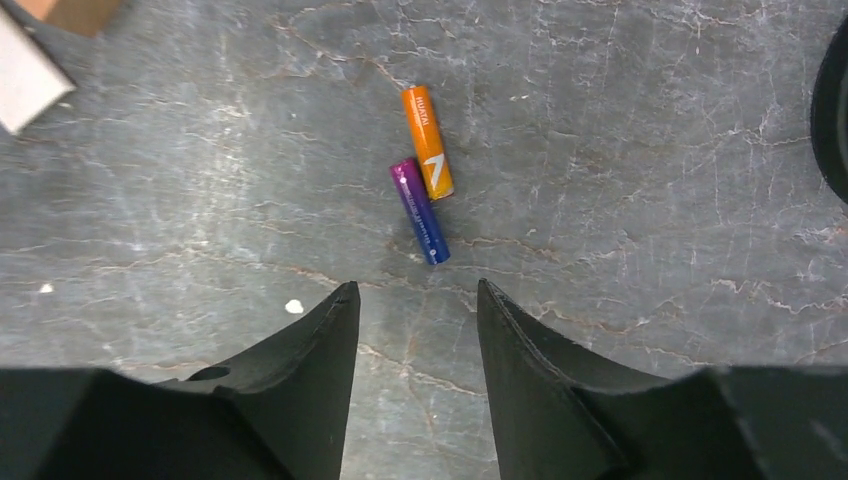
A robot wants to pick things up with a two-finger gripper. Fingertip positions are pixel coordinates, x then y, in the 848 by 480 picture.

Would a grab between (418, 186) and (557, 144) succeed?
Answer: No

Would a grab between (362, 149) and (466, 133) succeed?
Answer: Yes

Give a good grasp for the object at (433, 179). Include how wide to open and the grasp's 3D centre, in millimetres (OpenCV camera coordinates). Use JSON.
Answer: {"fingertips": [[368, 189], [474, 168]], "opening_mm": 43, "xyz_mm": [0, -25, 173]}

